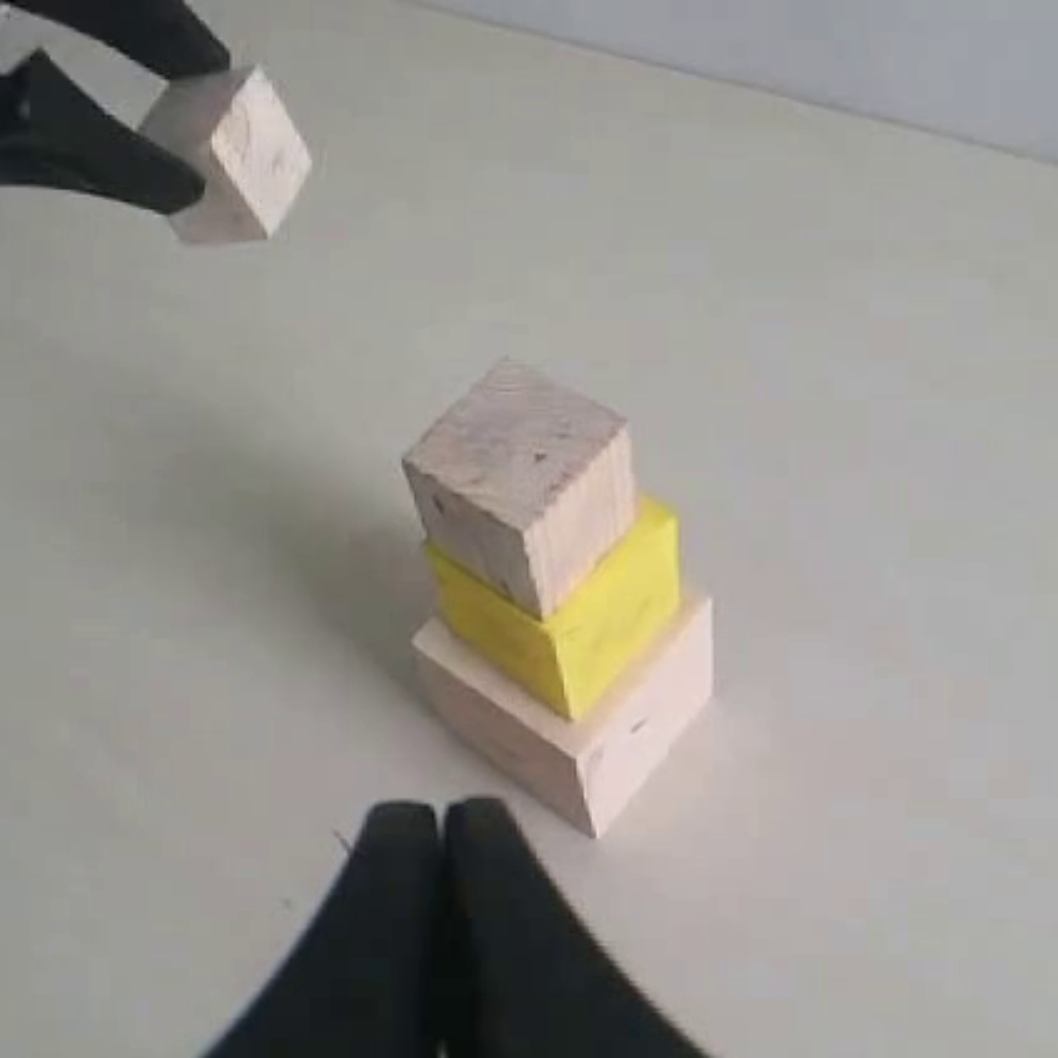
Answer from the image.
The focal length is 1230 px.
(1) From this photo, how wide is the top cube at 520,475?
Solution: 6.6 centimetres
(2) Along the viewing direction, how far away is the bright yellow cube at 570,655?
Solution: 40.0 centimetres
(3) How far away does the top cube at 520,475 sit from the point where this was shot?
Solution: 36.0 centimetres
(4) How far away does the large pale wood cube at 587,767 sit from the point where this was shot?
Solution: 43.9 centimetres
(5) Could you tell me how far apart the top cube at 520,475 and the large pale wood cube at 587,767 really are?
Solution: 13.0 centimetres
